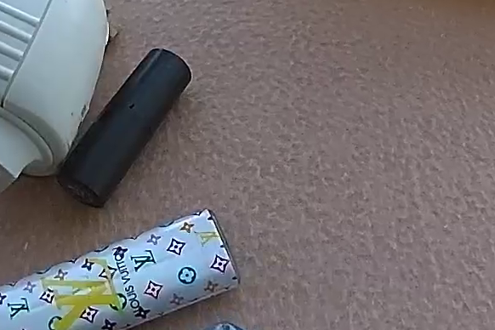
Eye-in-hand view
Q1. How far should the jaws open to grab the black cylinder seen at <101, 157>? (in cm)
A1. 1.6 cm.

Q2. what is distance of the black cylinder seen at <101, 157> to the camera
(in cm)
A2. 14.2 cm.

